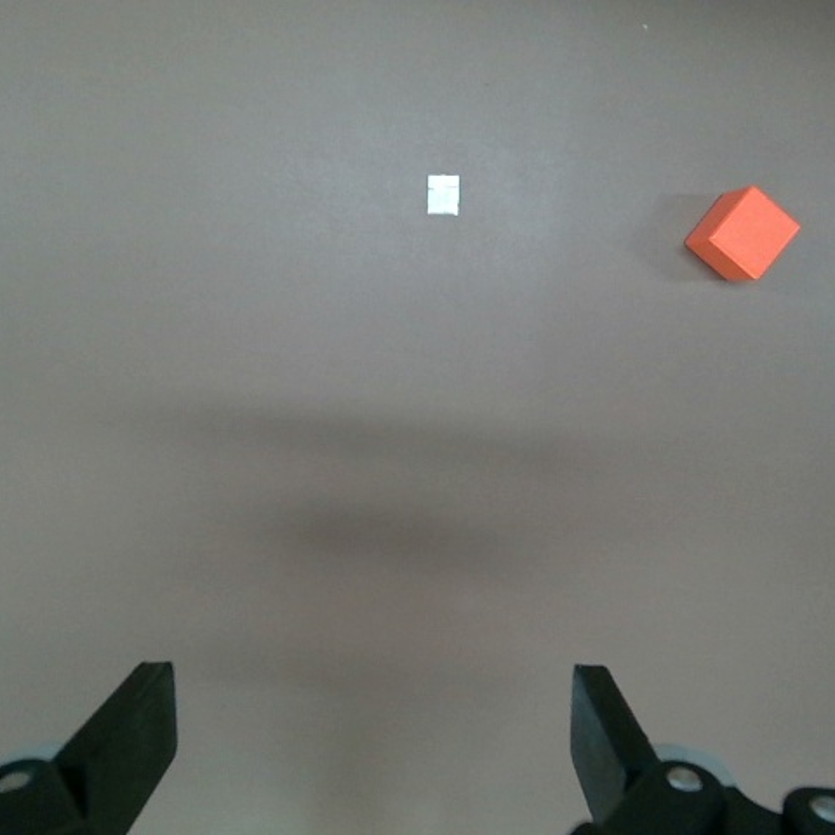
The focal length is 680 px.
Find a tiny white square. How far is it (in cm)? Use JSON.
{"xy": [440, 183], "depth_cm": 52.4}
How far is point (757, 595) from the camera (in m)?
0.599
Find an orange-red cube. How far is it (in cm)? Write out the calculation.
Location: (747, 230)
Edges: (710, 208), (775, 260)
Span in pixels = √((775 - 710)² + (260 - 208)²) = 83 px
Real span ≈ 6.3 cm
Distance = focal length · real span / span in pixels = 680 · 6.3 / 83 = 51.6 cm
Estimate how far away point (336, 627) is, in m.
0.598
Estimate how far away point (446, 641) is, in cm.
60.2
